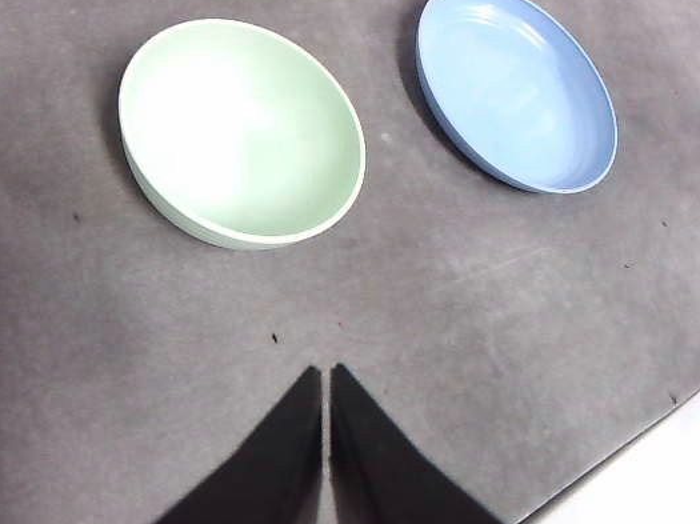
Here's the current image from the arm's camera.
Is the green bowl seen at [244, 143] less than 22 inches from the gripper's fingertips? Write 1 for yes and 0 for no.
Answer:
1
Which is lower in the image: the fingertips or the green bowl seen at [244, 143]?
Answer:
the fingertips
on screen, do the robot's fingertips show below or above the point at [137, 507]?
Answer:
above
